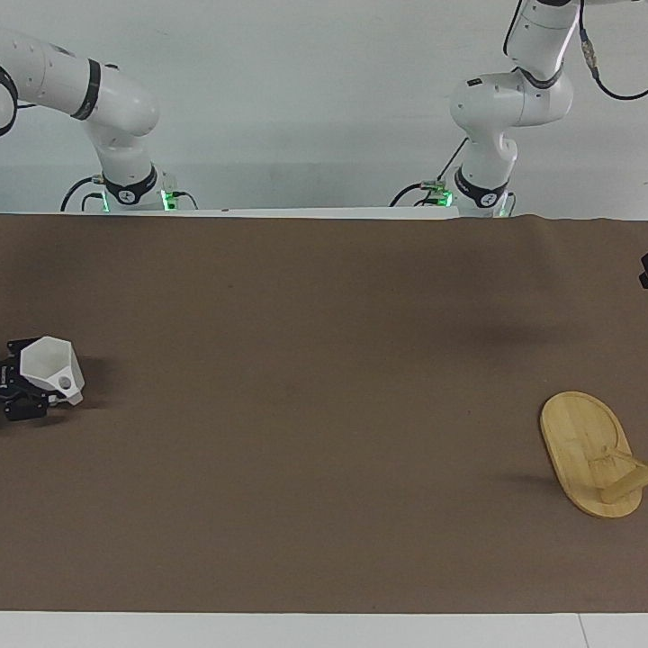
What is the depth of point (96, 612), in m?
0.775
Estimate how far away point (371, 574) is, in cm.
81.0
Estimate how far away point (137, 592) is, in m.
0.791
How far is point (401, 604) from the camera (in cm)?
78.9
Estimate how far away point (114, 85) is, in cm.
104.2
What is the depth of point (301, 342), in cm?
104.9
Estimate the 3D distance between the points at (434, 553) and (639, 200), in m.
1.838
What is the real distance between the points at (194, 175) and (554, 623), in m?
1.645
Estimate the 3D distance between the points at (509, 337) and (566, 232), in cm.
34.1
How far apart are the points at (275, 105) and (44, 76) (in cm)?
87.1
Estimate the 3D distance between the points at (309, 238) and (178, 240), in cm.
28.3
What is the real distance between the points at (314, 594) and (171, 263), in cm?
69.5
